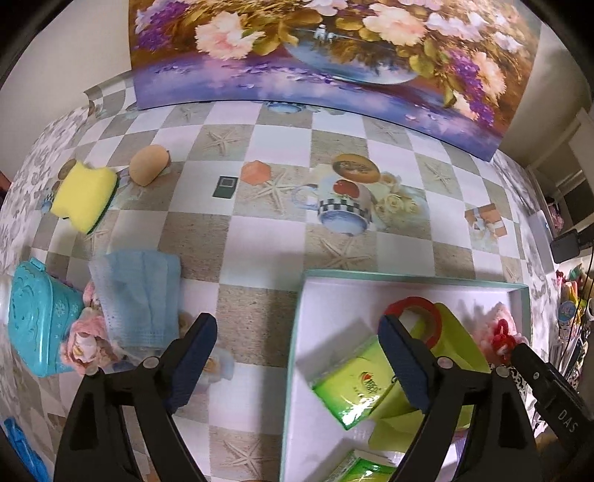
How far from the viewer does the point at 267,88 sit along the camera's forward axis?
233mm

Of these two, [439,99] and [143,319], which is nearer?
[143,319]

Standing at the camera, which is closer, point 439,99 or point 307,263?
point 307,263

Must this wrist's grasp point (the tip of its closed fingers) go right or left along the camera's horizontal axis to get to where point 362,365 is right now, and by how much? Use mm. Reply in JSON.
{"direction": "right", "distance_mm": 46}

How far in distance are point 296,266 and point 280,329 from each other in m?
0.05

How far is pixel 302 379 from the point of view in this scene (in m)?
0.15

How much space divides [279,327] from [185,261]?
0.10 m

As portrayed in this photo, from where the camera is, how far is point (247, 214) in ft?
0.64

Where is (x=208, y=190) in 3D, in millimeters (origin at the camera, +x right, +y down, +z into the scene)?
(-84, -62, 201)

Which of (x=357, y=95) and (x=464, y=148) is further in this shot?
(x=464, y=148)

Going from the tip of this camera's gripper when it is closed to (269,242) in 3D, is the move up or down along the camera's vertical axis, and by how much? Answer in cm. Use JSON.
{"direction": "up", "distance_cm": 4.5}

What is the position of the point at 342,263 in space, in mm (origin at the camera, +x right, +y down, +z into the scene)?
(40, 8, 190)

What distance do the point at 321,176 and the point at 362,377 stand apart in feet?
0.59

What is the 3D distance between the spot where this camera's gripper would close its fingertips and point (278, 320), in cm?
4.5

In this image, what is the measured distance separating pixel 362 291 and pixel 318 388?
0.09m

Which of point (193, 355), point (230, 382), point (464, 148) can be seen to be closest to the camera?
point (193, 355)

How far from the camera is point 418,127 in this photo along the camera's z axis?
0.25m

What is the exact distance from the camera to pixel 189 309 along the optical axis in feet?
0.55

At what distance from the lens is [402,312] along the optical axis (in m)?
0.17

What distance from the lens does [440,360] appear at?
7.0cm

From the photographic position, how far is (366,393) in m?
0.13

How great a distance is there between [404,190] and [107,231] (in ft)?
1.06

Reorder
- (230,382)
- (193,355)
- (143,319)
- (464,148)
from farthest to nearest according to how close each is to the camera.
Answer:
(464,148) > (230,382) > (143,319) > (193,355)

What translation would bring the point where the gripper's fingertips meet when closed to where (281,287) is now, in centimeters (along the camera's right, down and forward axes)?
(-1.1, -0.9, 4.9)

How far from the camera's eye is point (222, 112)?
23.8 centimetres

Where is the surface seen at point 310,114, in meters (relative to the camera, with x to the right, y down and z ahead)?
(0.018, -0.175, 0.246)

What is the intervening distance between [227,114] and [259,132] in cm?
6.0
